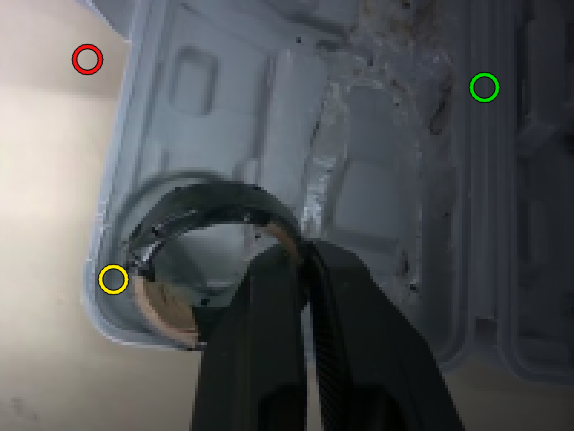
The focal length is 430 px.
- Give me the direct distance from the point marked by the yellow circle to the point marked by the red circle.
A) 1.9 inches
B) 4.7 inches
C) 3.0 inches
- C
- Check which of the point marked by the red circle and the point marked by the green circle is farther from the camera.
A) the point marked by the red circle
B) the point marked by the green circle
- B
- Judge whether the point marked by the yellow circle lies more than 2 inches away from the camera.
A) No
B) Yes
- B
